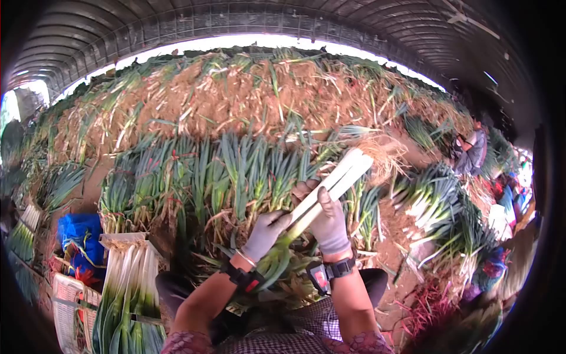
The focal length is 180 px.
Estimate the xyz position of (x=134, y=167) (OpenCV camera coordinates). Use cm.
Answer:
(-107.1, -2.2, 111.6)

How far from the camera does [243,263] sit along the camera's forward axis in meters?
0.329

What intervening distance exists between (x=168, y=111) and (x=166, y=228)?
1.107 m

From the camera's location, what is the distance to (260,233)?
346mm

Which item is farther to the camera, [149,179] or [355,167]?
[149,179]

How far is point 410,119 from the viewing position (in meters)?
1.970

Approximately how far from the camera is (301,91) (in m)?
1.616

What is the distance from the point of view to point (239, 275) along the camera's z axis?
0.320 m

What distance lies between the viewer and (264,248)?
1.128ft

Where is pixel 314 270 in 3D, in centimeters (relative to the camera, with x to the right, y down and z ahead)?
(8.3, 19.2, 30.1)

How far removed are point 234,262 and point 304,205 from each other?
186 millimetres

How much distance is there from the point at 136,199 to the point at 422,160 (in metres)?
2.663

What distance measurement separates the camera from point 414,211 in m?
0.885

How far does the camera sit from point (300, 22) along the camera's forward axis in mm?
5220

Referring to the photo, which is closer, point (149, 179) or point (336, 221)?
point (336, 221)

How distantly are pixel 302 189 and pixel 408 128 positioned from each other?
2438mm

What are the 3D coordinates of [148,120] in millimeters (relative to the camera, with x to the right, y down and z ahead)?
(-1110, -452, 1321)

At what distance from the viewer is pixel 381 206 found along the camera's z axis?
1.043 metres

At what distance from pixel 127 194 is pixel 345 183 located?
1.203 m

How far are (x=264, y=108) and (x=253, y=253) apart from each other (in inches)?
55.38
